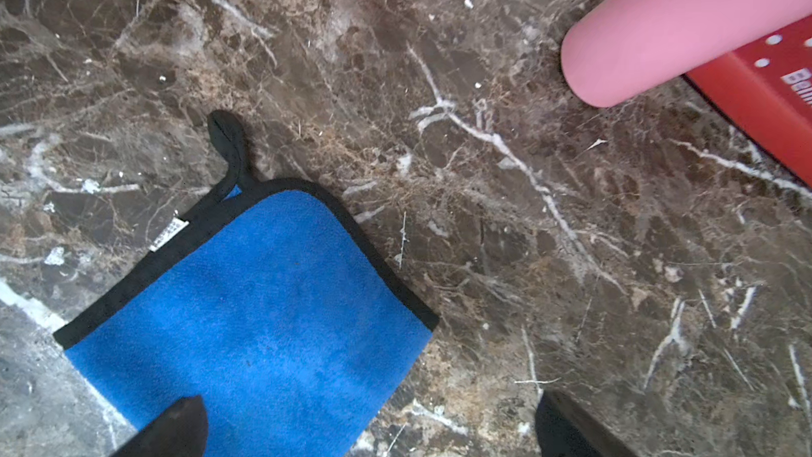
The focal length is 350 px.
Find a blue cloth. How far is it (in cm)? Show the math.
Pixel: (253, 327)
Opposite edges: (147, 254), (364, 430)
Span in the image = sqrt((364 - 147)^2 + (430 - 254)^2) = 279 px
True span ≈ 15.2 cm
Distance from the camera = focal length * true span / span in the image = 350 * 15.2 / 279 = 19.1 cm
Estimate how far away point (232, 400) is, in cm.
19.2
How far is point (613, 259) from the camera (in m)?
0.256
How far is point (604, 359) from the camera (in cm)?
24.7
